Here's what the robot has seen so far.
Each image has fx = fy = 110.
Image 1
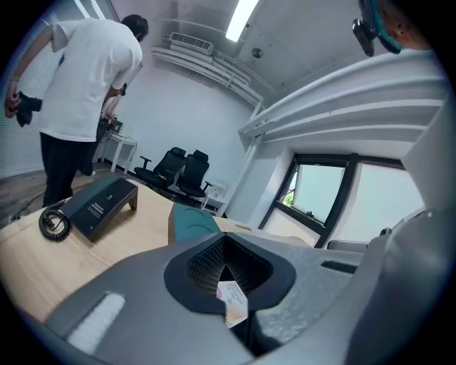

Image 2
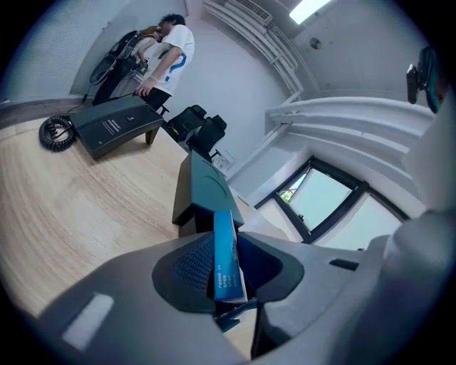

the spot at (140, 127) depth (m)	0.19
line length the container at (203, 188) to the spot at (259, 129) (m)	2.57
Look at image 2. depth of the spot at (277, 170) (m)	1.59
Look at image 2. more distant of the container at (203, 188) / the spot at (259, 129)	spot at (259, 129)
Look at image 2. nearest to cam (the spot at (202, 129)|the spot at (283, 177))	spot at (283, 177)
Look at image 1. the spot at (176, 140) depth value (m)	2.14
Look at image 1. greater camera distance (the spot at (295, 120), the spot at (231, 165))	spot at (231, 165)
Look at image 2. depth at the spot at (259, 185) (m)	1.69
